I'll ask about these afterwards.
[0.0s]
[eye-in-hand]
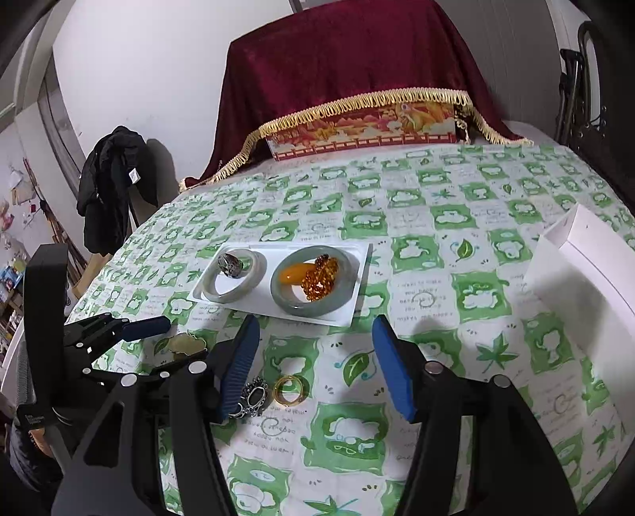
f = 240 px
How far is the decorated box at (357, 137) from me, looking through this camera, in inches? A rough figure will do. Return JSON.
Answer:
{"estimate_in": 17}
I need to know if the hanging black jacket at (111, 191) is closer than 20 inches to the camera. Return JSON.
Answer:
{"estimate": false}
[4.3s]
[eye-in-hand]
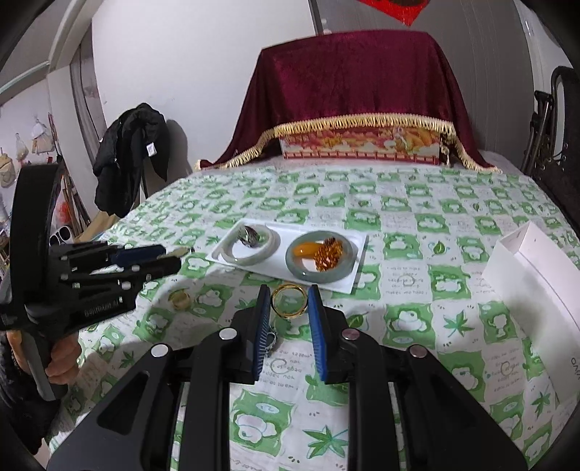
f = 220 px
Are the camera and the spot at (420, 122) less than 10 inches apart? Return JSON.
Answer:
{"estimate": false}
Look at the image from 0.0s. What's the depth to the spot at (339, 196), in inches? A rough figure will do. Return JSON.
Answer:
{"estimate_in": 11}
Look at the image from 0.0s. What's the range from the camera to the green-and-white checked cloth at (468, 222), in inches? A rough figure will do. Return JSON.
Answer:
{"estimate_in": 8}
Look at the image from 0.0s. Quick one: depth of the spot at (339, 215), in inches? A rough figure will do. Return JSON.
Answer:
{"estimate_in": 10}
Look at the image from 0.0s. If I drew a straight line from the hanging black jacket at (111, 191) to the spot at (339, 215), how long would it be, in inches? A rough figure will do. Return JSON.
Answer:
{"estimate_in": 40}
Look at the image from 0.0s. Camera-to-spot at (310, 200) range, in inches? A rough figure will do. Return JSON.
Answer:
{"estimate_in": 12}
